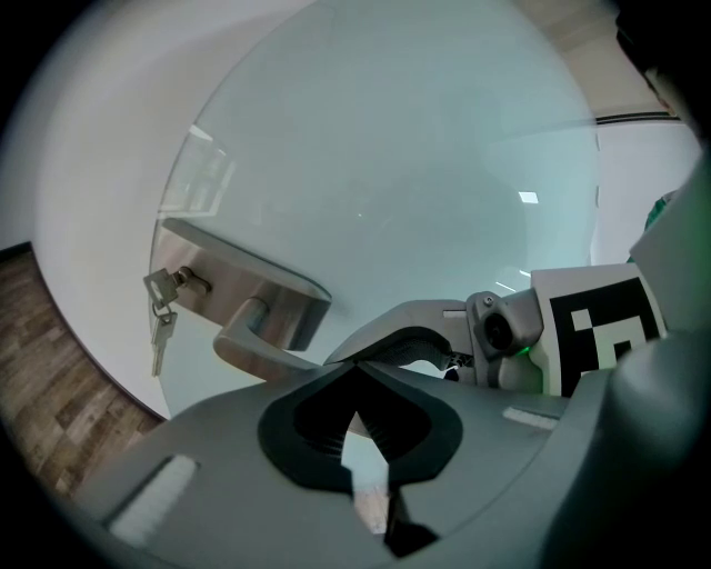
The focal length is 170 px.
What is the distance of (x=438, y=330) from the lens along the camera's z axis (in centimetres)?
9.5

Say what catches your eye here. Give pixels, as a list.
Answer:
- lever handle (257,340)
